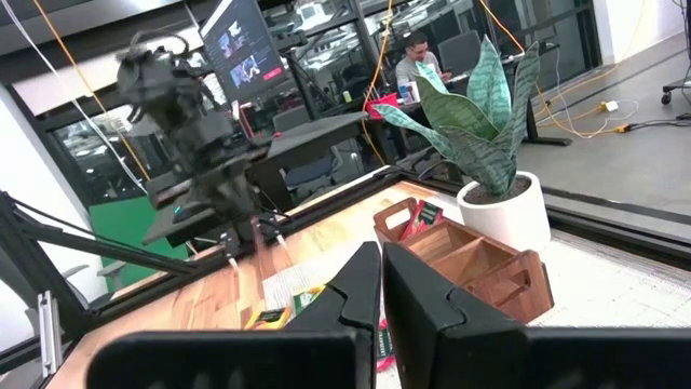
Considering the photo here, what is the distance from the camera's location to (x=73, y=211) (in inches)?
127.92

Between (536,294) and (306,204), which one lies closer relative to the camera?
(536,294)

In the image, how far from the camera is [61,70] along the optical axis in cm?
319.1

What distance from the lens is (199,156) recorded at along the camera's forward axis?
45.2 centimetres

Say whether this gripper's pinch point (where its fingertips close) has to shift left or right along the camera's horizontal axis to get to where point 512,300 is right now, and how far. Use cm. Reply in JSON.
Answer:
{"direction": "right", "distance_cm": 12.6}

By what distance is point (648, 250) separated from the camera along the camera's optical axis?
1.078 ft

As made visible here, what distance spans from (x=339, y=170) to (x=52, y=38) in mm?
2891

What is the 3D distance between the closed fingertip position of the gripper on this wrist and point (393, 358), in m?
0.262

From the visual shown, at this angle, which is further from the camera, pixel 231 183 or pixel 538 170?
pixel 538 170

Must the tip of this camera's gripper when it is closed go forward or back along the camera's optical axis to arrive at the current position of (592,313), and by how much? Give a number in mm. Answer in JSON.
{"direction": "forward", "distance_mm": 185}

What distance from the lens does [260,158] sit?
0.554 meters

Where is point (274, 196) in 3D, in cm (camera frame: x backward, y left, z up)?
(-104.8, 23.5, 0.0)

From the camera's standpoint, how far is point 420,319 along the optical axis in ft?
0.219

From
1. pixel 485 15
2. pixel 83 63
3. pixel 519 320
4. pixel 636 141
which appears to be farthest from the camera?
pixel 485 15

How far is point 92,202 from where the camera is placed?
3.398 metres

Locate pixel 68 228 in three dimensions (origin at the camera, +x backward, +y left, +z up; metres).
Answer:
(-0.678, 0.560, -0.063)

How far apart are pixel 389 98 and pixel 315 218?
1876 mm

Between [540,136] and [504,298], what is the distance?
138.34 inches

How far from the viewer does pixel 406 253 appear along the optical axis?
0.094 m

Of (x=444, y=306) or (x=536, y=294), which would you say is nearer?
(x=444, y=306)

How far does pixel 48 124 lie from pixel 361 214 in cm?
381.0

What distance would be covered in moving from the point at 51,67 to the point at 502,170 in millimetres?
4176

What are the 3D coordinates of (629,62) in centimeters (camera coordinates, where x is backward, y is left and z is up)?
(-437.6, -351.4, 170.3)

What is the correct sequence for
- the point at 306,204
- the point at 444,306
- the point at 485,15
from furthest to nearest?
the point at 485,15
the point at 306,204
the point at 444,306

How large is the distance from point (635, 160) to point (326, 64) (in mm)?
2932

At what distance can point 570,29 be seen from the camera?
4.409 metres

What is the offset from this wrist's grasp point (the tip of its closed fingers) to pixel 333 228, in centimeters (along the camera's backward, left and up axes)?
(-60.0, 5.1, -4.7)
